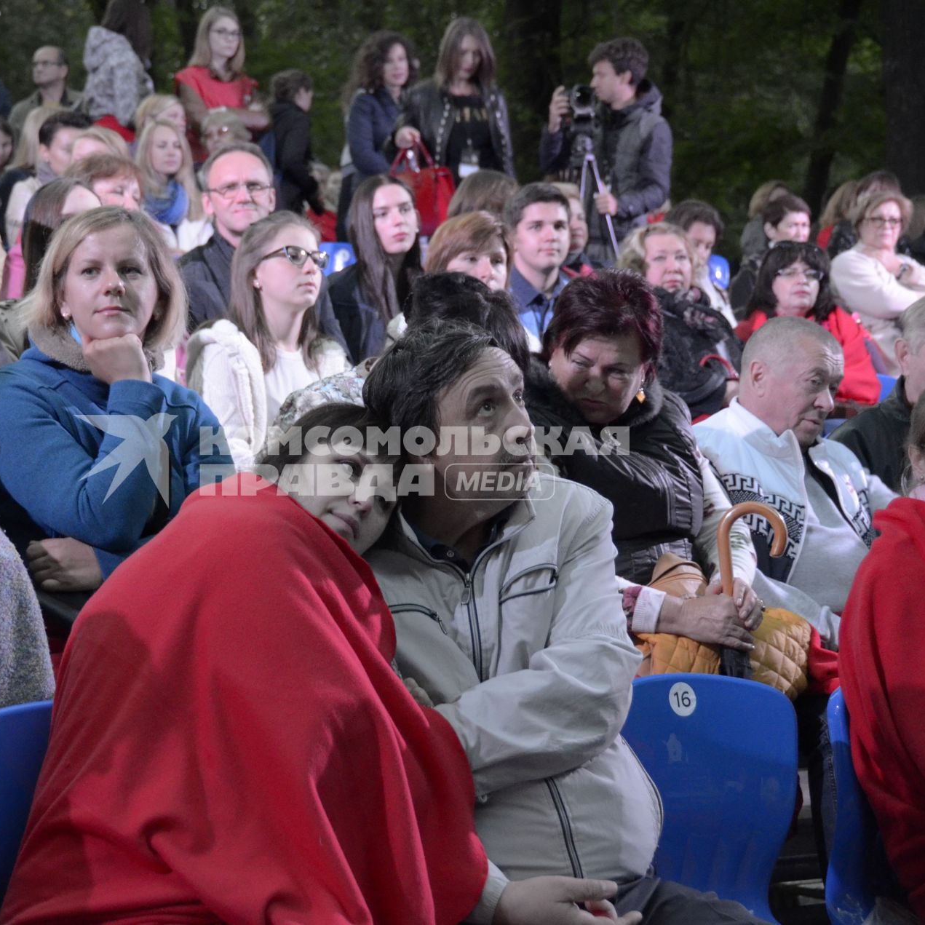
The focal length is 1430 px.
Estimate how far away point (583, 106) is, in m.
8.016
